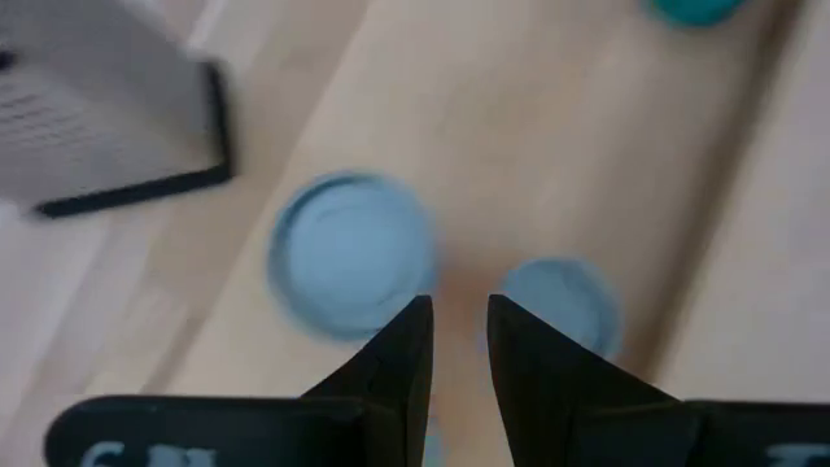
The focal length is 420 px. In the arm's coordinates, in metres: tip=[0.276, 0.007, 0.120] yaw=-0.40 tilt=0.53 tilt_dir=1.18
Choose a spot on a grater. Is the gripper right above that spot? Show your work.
Grater: pixel (113, 118)
Going straight down, the gripper lands at: (439, 312)
Error right in the image ≈ -0.137 m
Error up in the image ≈ 0.079 m
Image right, in the arm's axes = (cos(yaw), sin(yaw)) = (cos(-0.40), sin(-0.40)) = (0.921, -0.389)
Image up, in the arm's axes = (-sin(yaw), cos(yaw)) = (0.389, 0.921)
Move = error right * image right + error up * image up = -0.137 * (0.921, -0.389) + 0.079 * (0.389, 0.921) = (-0.095, 0.126) m
New position = tip + move = (0.276, 0.007) + (-0.095, 0.126) = (0.181, 0.133) m
Length of the move = sqrt((-0.095)^2 + 0.126^2) = 0.158 m
Lined up (within 0.02 m)? 0.158 >= 0.02, so no
